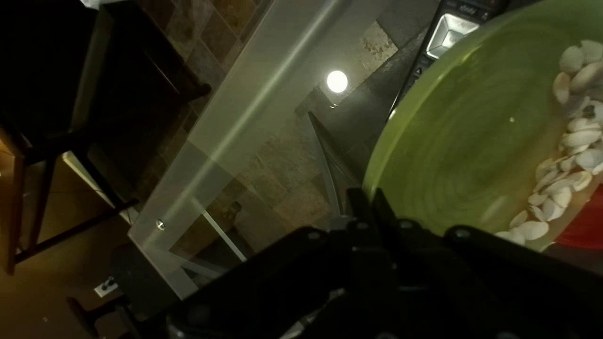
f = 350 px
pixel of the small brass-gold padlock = Can't see any small brass-gold padlock
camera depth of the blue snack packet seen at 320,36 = No blue snack packet visible
the surface at 34,218 camera depth = 1.37 metres
the surface at 315,222 or the surface at 465,54 nearer camera = The surface at 465,54
